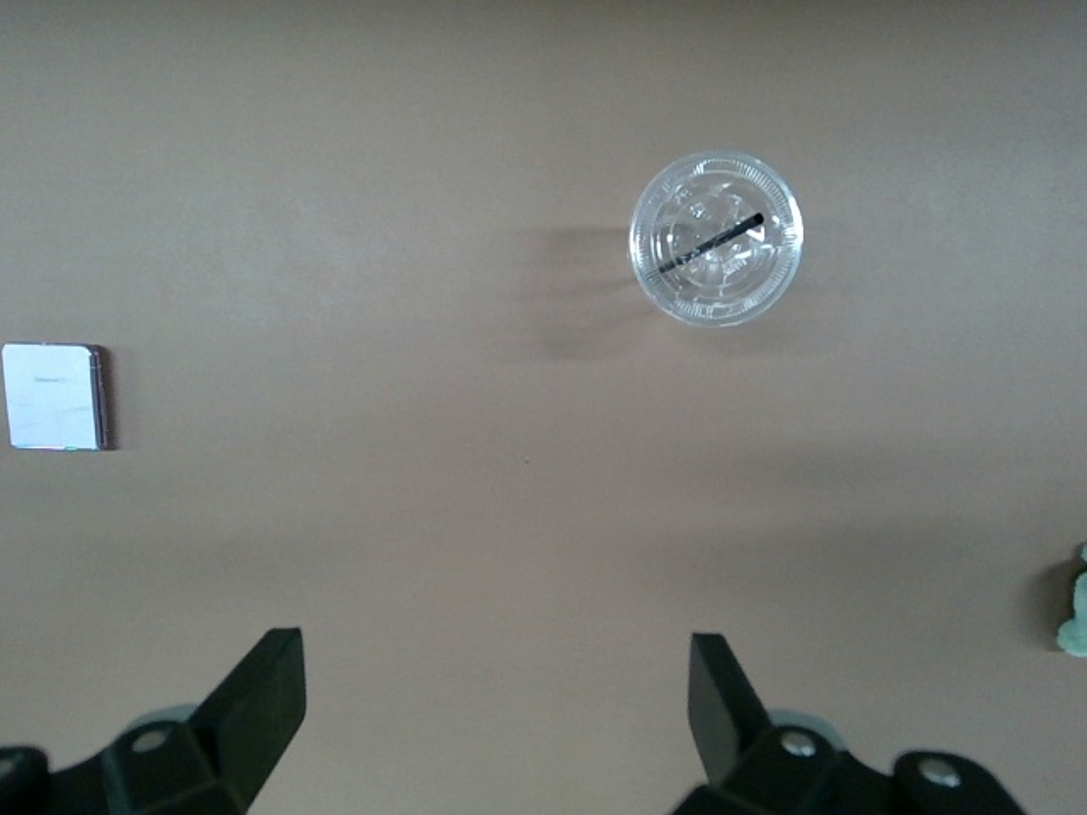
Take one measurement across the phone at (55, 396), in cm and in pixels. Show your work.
Actual size: about 8.9 cm
Edges: (55, 343), (55, 450)
Size in pixels = 450 - 343 = 107 px
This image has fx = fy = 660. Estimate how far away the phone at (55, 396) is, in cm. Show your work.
Distance from the camera = focal length * actual size / size in pixels = 660 * 8.9 / 107 = 54.9 cm
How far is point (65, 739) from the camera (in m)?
0.589
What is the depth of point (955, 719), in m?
0.560
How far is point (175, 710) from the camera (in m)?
0.583
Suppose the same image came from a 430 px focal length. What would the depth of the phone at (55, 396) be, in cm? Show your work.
Distance from the camera = focal length * actual size / size in pixels = 430 * 8.9 / 107 = 35.8 cm
